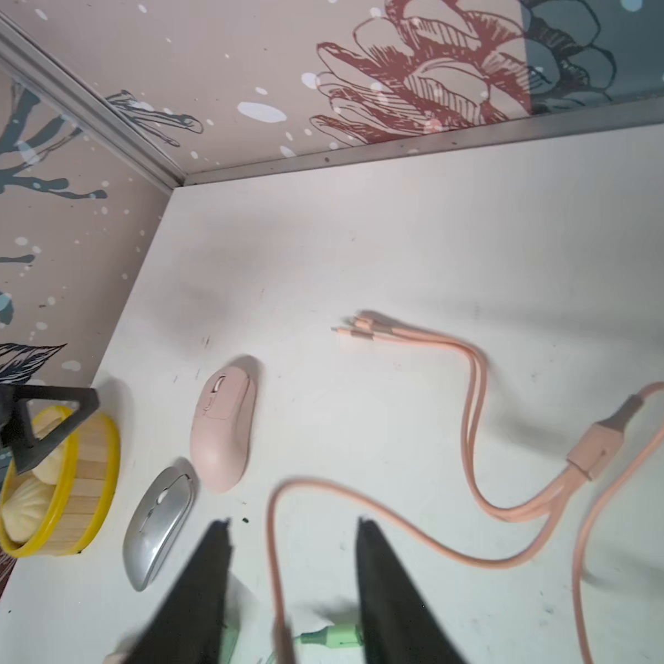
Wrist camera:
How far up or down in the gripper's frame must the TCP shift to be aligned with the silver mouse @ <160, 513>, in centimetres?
In the tool frame, the vertical correction needed to align with the silver mouse @ <160, 513> is 22.6 cm down.
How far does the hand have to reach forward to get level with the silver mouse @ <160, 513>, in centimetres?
Roughly 18.7 cm ahead of the tips.
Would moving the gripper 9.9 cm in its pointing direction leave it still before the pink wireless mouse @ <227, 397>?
Yes
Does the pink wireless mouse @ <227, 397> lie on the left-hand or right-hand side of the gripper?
For the pink wireless mouse @ <227, 397>, it's left.
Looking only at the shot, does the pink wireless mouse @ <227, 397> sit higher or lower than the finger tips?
The pink wireless mouse @ <227, 397> is higher in the shot.
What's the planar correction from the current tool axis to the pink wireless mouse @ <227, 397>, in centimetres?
The gripper should go 6.4 cm left and 12.4 cm down.
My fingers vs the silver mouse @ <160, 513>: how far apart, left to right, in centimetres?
Maybe 13.1 cm left.
